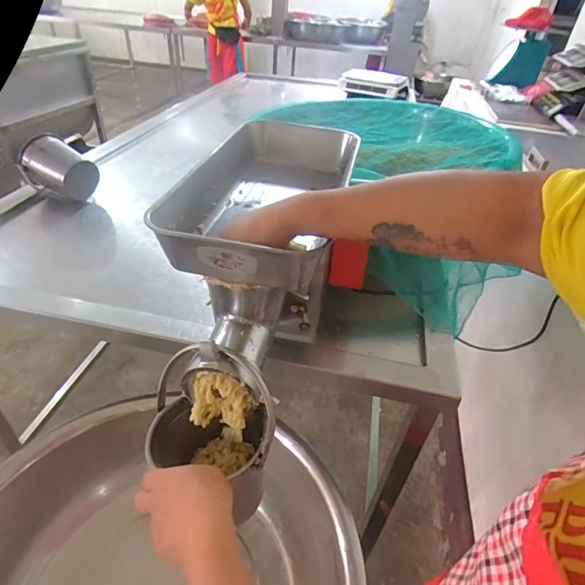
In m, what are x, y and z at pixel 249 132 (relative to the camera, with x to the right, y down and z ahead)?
(-0.072, -0.268, 0.670)

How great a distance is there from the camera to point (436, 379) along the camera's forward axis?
2.032 feet

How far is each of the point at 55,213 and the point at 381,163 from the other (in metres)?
0.82

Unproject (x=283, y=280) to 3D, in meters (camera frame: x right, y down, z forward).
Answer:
(-0.010, -0.013, 0.426)

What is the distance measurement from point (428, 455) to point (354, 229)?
1.31 meters

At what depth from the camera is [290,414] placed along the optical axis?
146.0 cm

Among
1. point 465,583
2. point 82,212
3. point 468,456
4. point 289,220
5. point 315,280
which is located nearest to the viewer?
point 465,583

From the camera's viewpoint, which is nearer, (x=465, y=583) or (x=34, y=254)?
(x=465, y=583)

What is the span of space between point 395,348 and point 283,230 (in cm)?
39.1

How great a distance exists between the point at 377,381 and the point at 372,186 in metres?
0.35

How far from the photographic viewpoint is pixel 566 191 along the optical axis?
28.4 cm

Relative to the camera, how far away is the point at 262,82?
247.8 cm

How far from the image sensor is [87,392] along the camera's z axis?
1491 mm

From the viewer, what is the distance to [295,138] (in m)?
0.68

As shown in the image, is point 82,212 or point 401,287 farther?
point 82,212

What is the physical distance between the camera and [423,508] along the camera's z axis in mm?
1248

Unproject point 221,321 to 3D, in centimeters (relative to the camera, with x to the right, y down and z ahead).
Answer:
(-8.9, 3.7, 50.0)

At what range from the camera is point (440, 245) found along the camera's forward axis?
1.132 feet

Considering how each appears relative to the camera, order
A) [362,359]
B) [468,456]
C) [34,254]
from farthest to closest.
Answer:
1. [468,456]
2. [34,254]
3. [362,359]

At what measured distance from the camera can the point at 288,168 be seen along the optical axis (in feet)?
2.29

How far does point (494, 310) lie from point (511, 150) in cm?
49.7

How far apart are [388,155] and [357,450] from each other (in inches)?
38.70

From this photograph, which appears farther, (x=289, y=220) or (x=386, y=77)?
(x=386, y=77)
